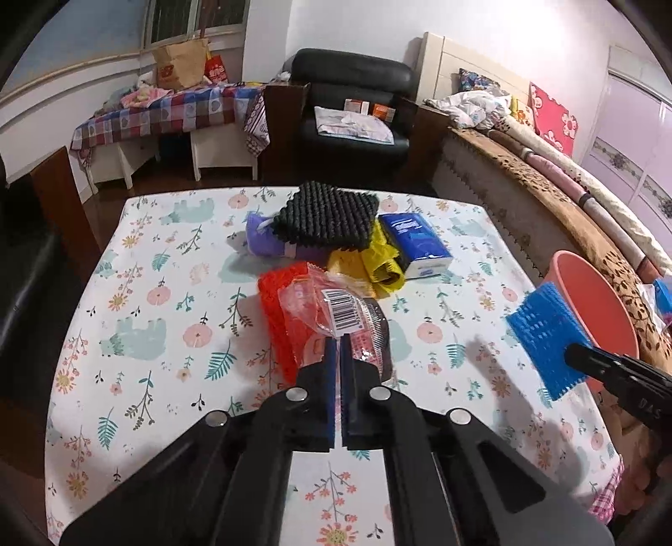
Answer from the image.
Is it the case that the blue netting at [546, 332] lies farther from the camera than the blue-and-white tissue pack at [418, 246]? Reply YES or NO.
NO
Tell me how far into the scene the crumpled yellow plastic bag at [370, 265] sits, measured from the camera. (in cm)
20.9 centimeters
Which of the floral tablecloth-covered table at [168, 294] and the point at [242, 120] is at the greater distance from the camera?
the point at [242, 120]
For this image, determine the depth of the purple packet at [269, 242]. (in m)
0.221 meters
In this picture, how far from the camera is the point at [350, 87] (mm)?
1285 millimeters
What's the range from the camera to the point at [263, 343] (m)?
0.175 meters
